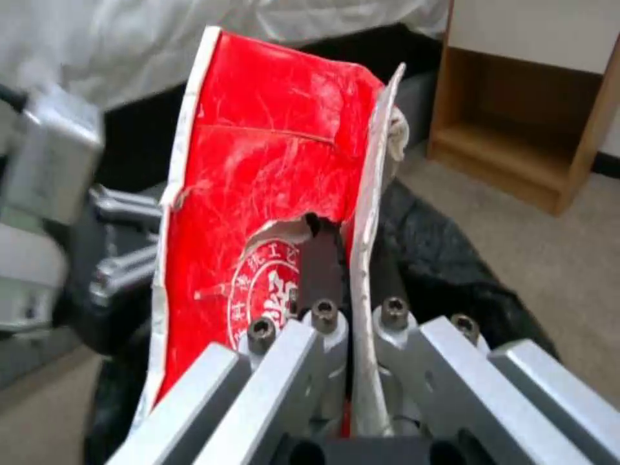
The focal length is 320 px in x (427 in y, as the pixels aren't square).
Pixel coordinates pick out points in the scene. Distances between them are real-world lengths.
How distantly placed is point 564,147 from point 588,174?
0.300 feet

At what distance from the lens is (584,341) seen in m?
0.582

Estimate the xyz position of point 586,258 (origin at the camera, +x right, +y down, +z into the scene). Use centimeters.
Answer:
(65.1, 4.0, 73.8)

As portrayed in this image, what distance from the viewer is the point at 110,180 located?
53.4 centimetres

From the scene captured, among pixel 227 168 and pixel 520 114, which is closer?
pixel 227 168

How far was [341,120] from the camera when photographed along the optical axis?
0.460 feet

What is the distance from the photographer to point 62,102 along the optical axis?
0.551ft

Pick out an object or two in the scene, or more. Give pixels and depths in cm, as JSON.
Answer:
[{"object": "packet", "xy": [259, 181], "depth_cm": 13.2}]

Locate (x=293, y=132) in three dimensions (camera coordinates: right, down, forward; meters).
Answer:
(-0.007, -0.034, 0.138)

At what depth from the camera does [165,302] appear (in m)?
0.117

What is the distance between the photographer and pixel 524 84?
3.492ft

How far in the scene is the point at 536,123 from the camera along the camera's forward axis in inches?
41.98

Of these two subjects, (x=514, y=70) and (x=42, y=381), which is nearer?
(x=42, y=381)

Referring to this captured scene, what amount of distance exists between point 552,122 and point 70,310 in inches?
51.43

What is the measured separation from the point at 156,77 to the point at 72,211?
0.367 m

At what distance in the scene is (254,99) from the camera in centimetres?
13.9

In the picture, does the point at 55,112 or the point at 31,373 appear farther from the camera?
the point at 31,373

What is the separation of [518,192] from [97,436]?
1.043 metres
